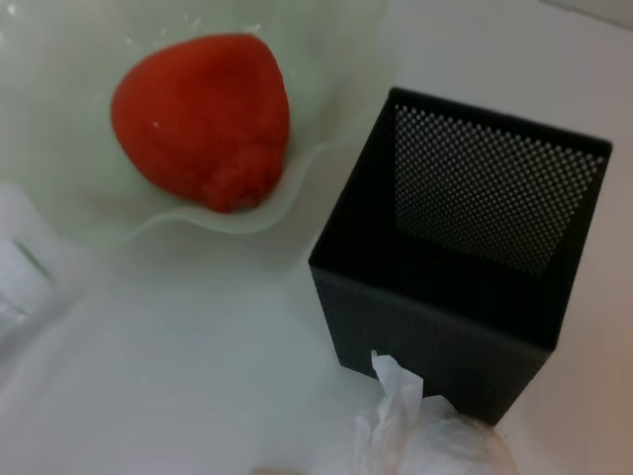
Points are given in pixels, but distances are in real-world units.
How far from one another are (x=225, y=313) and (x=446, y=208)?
0.115 metres

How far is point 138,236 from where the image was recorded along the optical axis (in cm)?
31.0

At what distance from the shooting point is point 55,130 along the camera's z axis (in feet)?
1.040

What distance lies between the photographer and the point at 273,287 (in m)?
0.289

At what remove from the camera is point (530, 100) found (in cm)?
32.7

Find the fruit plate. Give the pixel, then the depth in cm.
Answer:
(70,213), 28.1 cm

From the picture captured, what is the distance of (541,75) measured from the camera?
0.334 m

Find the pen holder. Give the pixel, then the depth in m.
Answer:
(465, 297), 0.271 m

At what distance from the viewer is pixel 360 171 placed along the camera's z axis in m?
0.188

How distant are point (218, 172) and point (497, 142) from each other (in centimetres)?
13.3

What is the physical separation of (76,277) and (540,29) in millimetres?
290

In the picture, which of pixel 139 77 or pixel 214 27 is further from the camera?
pixel 214 27

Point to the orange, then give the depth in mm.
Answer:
(203, 114), 275 mm

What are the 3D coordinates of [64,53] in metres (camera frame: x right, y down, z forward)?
(-0.143, -0.103, 0.335)

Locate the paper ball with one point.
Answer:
(435, 439)

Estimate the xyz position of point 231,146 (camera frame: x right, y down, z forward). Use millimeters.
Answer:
(-43, -43, 281)

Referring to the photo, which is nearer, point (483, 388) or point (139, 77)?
point (483, 388)

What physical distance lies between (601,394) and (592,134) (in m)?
0.136

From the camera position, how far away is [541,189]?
21.3cm

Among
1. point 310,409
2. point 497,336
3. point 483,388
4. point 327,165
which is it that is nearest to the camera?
point 497,336

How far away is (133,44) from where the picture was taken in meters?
0.354
